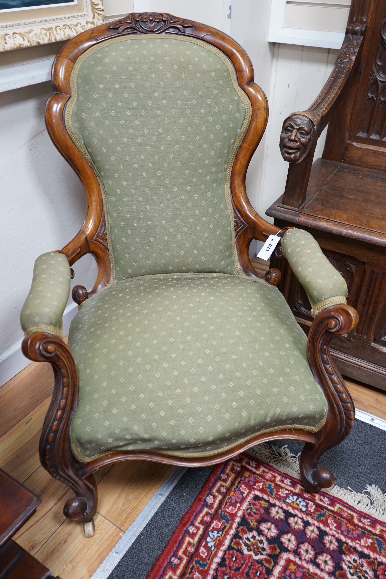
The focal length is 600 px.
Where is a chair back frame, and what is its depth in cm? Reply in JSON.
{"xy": [87, 172], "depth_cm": 140.6}
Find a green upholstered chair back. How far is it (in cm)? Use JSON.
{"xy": [162, 150], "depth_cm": 139.0}
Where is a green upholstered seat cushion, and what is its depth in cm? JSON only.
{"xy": [188, 365], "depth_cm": 121.9}
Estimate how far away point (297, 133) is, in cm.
139.1
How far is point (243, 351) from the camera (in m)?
1.248
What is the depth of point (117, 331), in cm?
128.1
